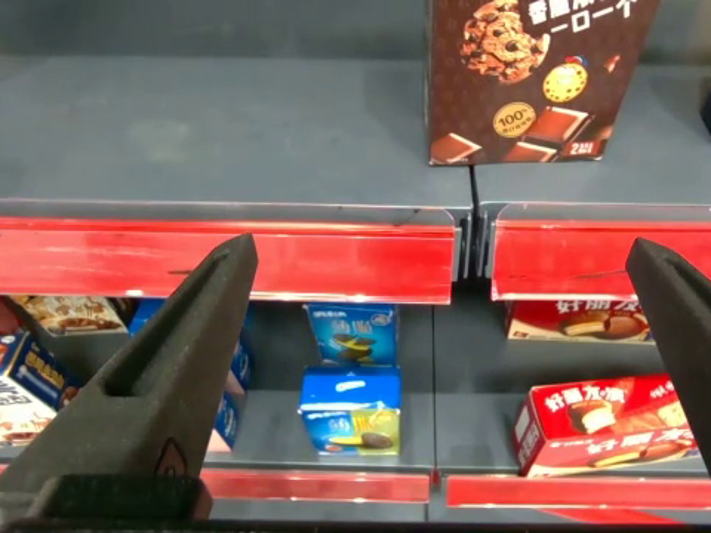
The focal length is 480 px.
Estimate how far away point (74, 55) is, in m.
0.324
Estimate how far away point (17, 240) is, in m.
0.238
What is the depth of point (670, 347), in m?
0.105
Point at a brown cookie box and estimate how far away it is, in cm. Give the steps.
Location: (541, 74)
Edges: (427, 82), (628, 82)
Size in pixels = 628 − 427 = 201 px
True size ≈ 9.7 cm
Distance from the camera = focal length × true size ÷ size in pixels = 480 × 9.7 ÷ 201 = 23.2 cm
